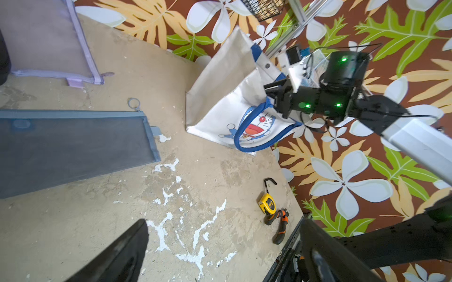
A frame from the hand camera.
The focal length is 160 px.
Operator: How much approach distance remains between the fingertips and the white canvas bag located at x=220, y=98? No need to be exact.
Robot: 0.31 m
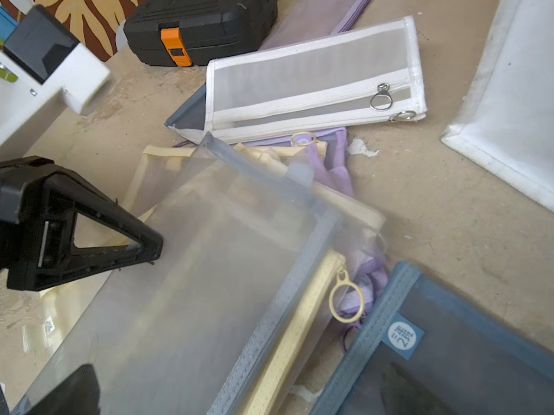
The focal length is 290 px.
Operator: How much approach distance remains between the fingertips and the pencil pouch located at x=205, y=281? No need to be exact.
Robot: 0.12 m
